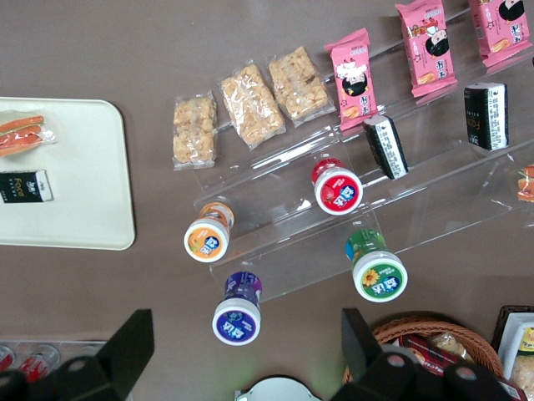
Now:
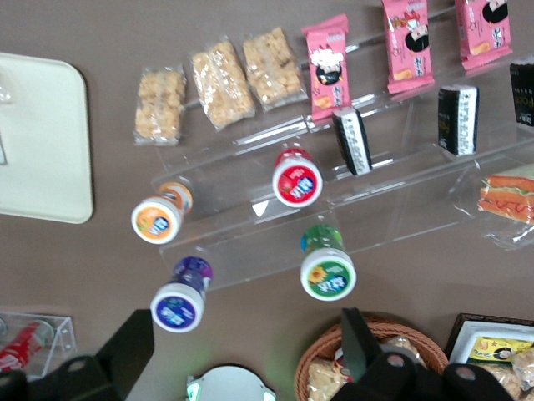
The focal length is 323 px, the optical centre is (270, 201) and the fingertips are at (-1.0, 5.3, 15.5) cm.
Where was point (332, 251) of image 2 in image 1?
[382, 254]
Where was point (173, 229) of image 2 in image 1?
[223, 247]
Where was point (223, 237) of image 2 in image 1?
[267, 251]
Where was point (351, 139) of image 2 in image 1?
[386, 145]
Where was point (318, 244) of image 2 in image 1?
[364, 248]
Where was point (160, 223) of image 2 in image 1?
[211, 242]
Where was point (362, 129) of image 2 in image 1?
[395, 135]
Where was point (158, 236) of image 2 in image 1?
[209, 254]
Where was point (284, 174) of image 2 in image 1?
[326, 184]
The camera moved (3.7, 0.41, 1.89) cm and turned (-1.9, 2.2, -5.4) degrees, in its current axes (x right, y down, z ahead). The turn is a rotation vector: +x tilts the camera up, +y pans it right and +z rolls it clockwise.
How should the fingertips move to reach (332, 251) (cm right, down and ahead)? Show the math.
In image 1: (382, 254)
Lens distortion: small
With the camera's turn undone = (382, 254) rotated by (1.9, -2.2, 5.4) degrees = (363, 252)
Shift in x = 363 − 332 = 31 px
Pixels from centre = 363 − 270 = 93 px
Depth = (focal length × move right − pixels from centre × move ahead) / shift = (323 × 3.7 − 93 × 1.89) / 31 = (1195.1 − 175.77) / 31 = 1019.33 / 31 = 32.9 cm
Right of the camera = (x − centre x) × depth / focal length = (332 − 270) × 32.9 / 323 = 6.3 cm
Down from the camera = (y − centre y) × depth / focal length = (251 − 201) × 32.9 / 323 = 5.1 cm
Offset = (right, down, depth) − fingertips = (6.3, 5.1, 32.9) − (-1.0, 5.3, 15.5) = (7.3, -0.2, 17.4) cm
Would closing now pinch that exact spot? no
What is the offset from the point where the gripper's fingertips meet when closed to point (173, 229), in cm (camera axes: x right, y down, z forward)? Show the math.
In image 1: (223, 247)
Lens distortion: small
With the camera's turn undone = (223, 247) rotated by (1.9, -2.2, 5.4) degrees = (207, 231)
Shift in x = 207 − 173 = 34 px
Pixels from centre = 207 − 270 = -63 px
Depth = (focal length × move right − pixels from centre × move ahead) / shift = (323 × 3.7 − (-63) × 1.89) / 34 = (1195.1 − (-119.07)) / 34 = 1314.17 / 34 = 38.7 cm
Right of the camera = (x − centre x) × depth / focal length = (173 − 270) × 38.7 / 323 = -11.6 cm
Down from the camera = (y − centre y) × depth / focal length = (229 − 201) × 38.7 / 323 = 3.4 cm
Offset = (right, down, depth) − fingertips = (-11.6, 3.4, 38.7) − (-1.0, 5.3, 15.5) = (-10.6, -1.9, 23.2) cm
Would closing now pinch that exact spot? no
